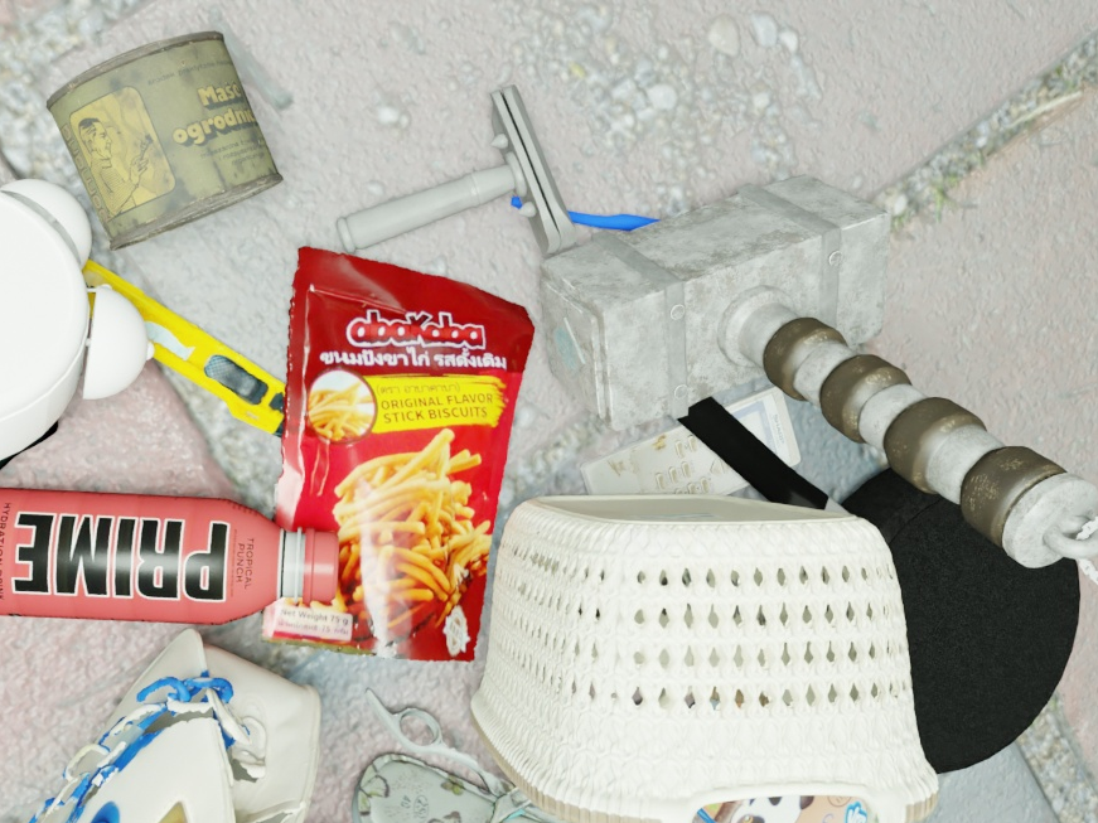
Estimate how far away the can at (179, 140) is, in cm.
54.9
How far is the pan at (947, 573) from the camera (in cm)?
70.2
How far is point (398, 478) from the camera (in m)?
0.590
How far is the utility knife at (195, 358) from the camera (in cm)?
59.9
